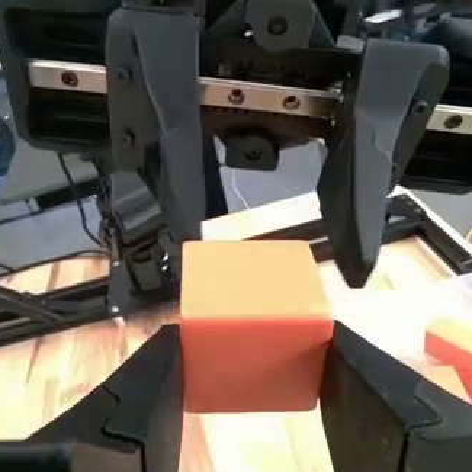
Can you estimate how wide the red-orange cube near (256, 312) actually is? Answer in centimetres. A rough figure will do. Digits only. 3
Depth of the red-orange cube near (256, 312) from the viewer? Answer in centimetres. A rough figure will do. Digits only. 9
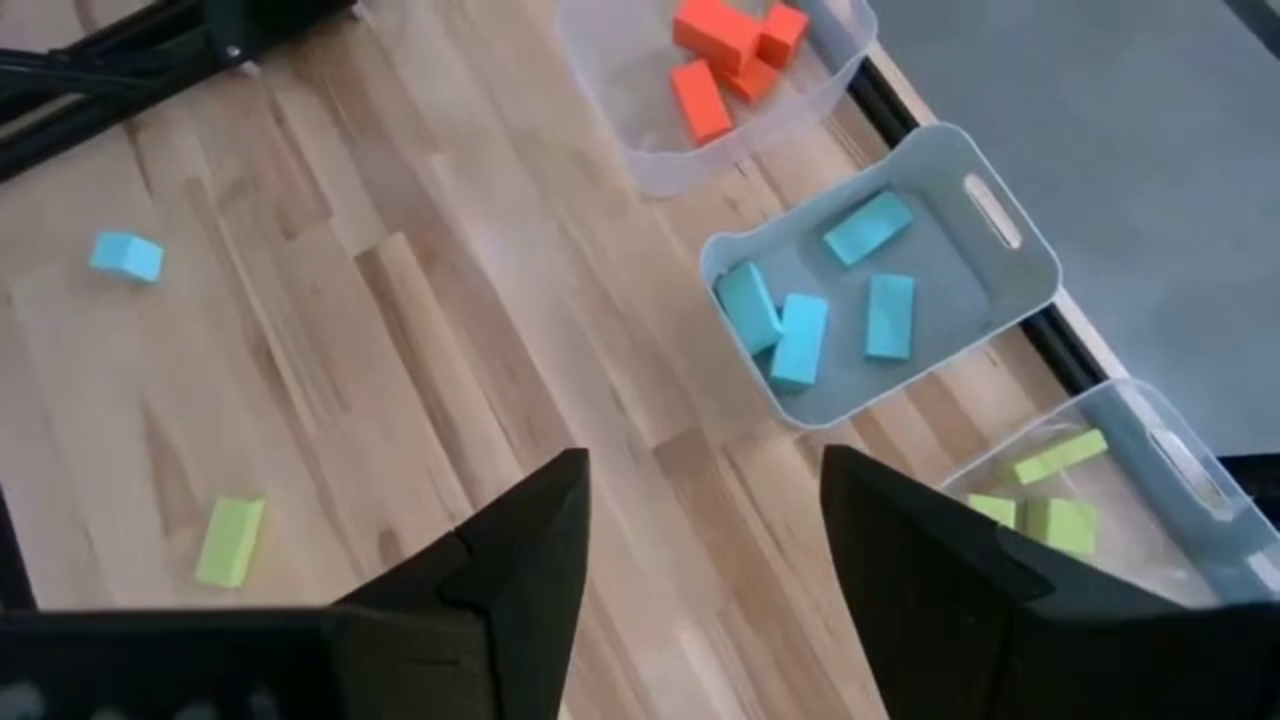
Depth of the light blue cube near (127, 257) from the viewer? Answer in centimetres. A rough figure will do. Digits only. 49
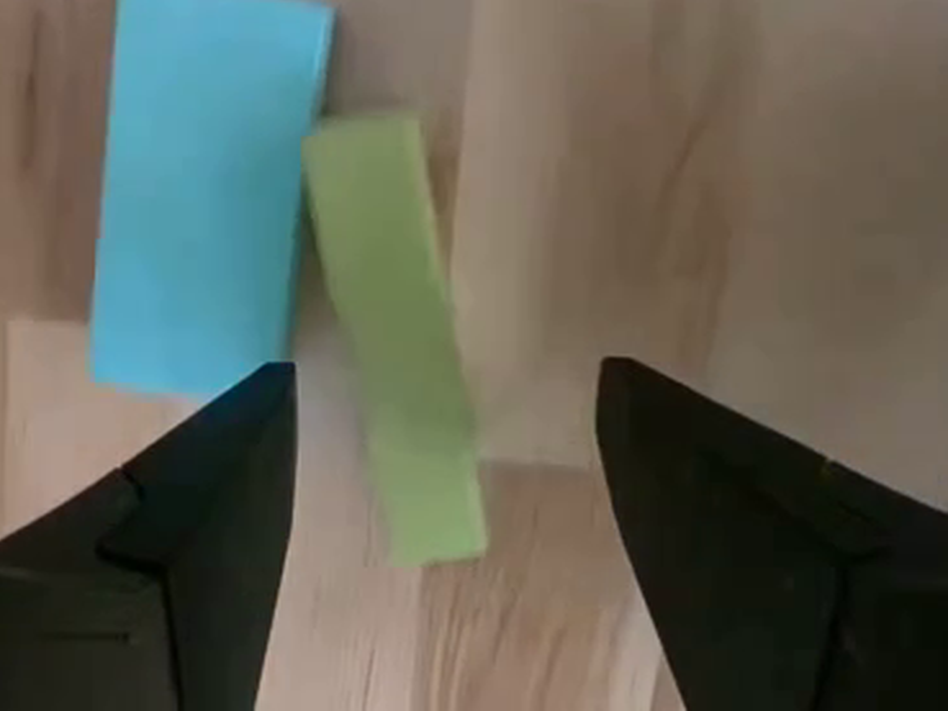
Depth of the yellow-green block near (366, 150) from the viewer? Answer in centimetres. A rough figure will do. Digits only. 11
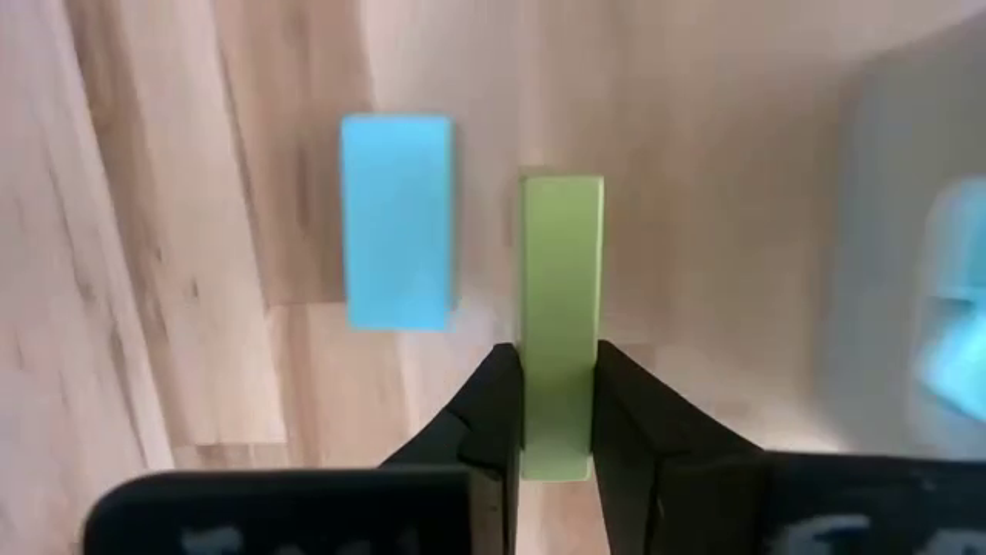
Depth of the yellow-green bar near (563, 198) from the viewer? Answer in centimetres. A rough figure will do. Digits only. 8
